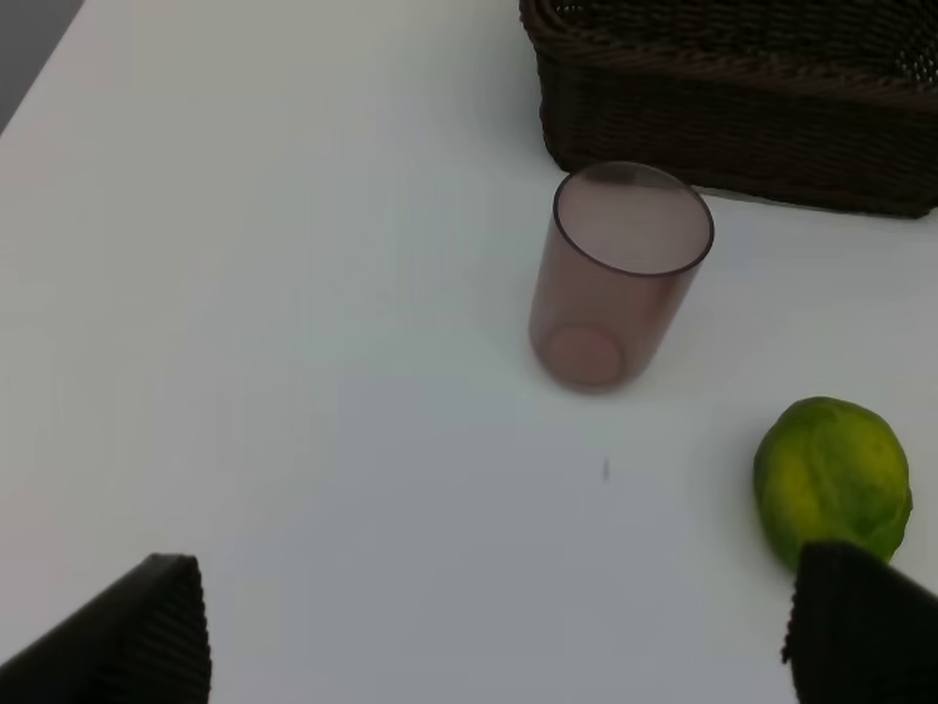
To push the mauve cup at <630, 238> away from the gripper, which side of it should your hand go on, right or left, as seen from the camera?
left

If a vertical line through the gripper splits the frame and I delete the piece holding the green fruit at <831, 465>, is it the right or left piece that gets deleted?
right

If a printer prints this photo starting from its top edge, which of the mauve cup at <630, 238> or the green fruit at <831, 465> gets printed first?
the mauve cup

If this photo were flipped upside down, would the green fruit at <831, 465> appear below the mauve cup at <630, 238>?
no

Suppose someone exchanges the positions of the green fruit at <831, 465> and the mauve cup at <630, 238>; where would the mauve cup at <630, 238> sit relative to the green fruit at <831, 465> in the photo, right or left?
right

